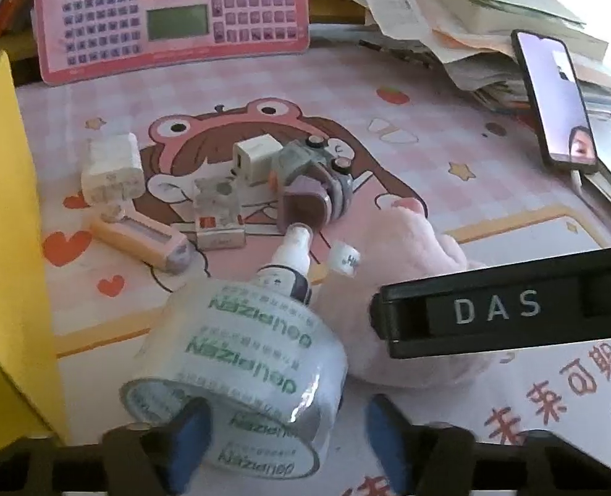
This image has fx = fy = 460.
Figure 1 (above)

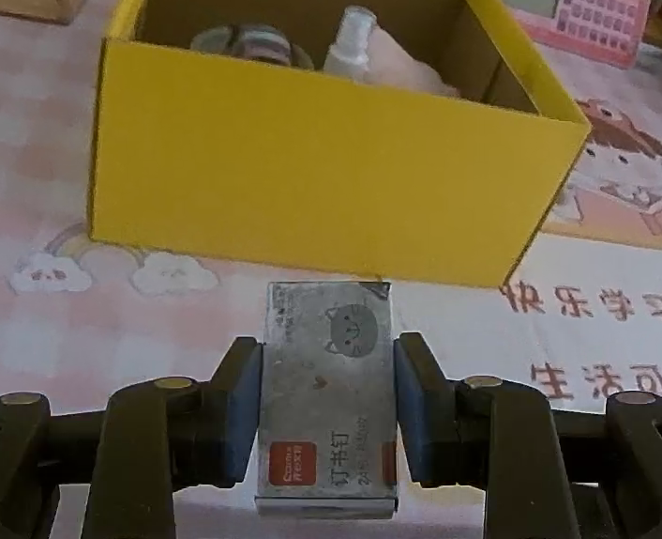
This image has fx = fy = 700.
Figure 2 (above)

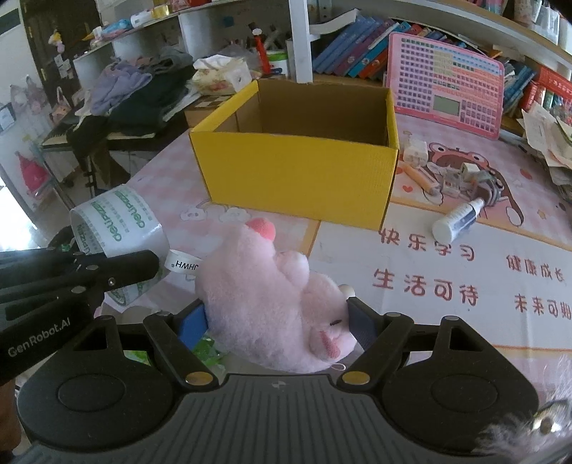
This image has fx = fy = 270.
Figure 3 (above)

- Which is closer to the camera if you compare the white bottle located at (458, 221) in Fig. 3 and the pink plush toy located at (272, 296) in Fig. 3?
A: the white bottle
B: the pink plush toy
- B
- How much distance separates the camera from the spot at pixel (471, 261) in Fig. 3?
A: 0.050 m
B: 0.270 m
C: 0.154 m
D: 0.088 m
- B
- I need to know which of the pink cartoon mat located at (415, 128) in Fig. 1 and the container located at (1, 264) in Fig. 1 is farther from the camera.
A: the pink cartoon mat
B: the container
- A
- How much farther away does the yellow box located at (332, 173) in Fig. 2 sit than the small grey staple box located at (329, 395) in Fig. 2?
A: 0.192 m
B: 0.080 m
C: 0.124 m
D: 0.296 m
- A
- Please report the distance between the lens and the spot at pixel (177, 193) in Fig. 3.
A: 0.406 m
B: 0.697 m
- A
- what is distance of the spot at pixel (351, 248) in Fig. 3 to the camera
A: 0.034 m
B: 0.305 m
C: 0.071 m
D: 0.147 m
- B
